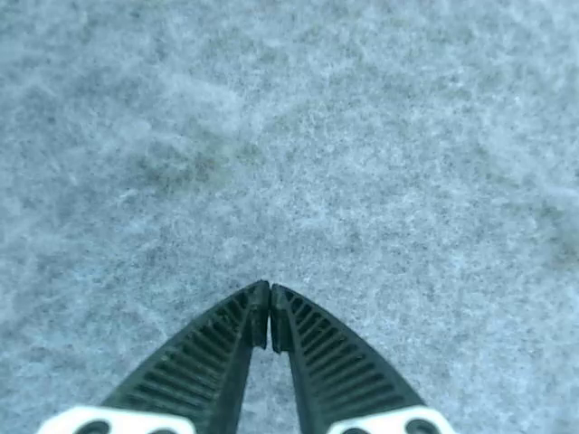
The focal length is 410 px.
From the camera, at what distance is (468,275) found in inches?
5.33

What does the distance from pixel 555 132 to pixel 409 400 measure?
11.2cm

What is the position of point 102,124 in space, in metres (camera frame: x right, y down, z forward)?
(-0.070, -0.033, 0.145)

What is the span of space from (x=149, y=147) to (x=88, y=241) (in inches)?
1.50

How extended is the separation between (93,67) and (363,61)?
97 millimetres

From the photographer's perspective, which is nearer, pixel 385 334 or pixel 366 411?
pixel 366 411

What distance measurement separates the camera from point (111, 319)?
5.28 inches

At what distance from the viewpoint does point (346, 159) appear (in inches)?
5.58

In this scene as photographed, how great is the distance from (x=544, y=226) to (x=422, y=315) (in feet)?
0.167

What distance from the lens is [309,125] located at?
14.4 cm

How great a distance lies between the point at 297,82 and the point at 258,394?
4.20 inches

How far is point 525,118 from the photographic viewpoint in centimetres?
14.3

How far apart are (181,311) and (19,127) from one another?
88 mm

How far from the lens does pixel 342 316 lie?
134 mm

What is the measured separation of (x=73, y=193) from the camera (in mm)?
141

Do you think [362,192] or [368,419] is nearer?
[368,419]

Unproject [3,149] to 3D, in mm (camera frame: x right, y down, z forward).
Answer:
(-105, -24, 144)

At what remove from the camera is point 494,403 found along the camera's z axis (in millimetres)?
129

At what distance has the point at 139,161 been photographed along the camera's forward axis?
0.468ft

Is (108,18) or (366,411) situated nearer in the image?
(366,411)

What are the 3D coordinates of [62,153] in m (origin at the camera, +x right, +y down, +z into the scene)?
(-0.083, -0.023, 0.144)
